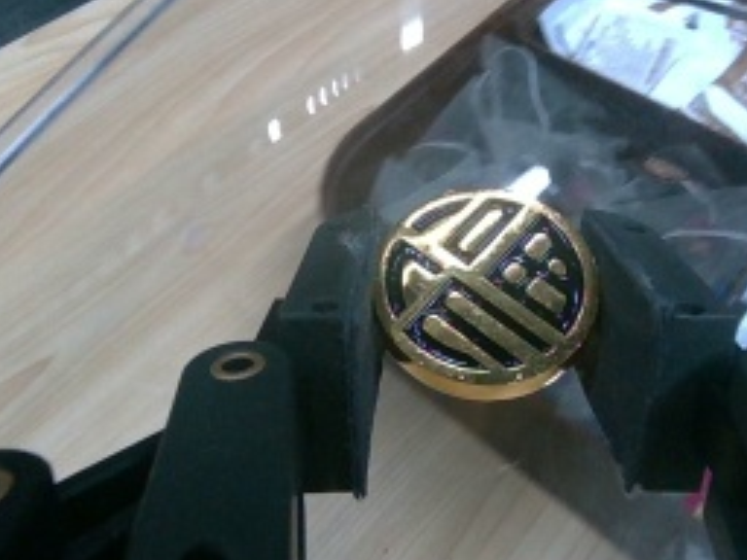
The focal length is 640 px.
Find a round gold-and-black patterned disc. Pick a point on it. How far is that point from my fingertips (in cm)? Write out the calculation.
Where the fingertips would meet: pixel (474, 284), depth ≈ 11.4 cm
Round gold-and-black patterned disc: pixel (485, 272), depth ≈ 9.5 cm
Ahead = object depth - fingertip depth = 9.5 - 11.4 = -1.9 cm
Right of the fingertips ≈ 0.0 cm
Down from the fingertips ≈ -0.3 cm
Total distance = √(ahead² + right² + down²) = √((-1.9)² + 0.0² + (-0.3)²) = 1.9 cm
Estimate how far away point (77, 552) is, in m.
0.063
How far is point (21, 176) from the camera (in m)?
0.296
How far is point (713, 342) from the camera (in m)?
0.075
